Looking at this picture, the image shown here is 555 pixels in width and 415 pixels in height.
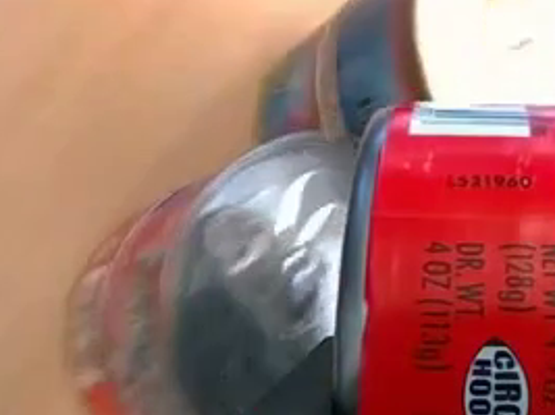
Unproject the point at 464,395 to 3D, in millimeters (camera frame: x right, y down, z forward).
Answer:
(21, 21, 73)

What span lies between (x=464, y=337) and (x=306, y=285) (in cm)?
6.2

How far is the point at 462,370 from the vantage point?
73 mm

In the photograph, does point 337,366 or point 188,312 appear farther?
point 188,312

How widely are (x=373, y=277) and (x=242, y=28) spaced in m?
0.180

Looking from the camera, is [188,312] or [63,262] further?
[63,262]

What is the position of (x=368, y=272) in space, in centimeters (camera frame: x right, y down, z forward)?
(1.1, 0.8, 7.9)

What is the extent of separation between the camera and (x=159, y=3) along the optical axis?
0.750 ft

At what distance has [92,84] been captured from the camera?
21.3cm

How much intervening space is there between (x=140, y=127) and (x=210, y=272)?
3.61 inches

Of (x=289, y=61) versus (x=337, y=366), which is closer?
(x=337, y=366)

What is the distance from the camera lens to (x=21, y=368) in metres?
0.187

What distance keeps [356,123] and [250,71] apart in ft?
0.219

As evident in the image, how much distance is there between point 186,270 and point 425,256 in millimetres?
71

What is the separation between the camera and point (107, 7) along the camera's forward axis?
22.0 centimetres

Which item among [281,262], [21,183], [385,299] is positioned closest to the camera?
[385,299]

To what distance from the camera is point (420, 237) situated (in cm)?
7.9

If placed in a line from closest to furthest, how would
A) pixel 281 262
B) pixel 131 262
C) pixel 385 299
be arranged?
pixel 385 299 → pixel 281 262 → pixel 131 262

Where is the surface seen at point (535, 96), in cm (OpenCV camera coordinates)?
(7.4, -3.2, 18.6)

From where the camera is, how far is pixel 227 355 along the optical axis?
5.32 inches

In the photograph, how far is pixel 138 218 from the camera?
209 millimetres

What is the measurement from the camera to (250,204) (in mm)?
141

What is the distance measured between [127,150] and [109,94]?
0.017 m
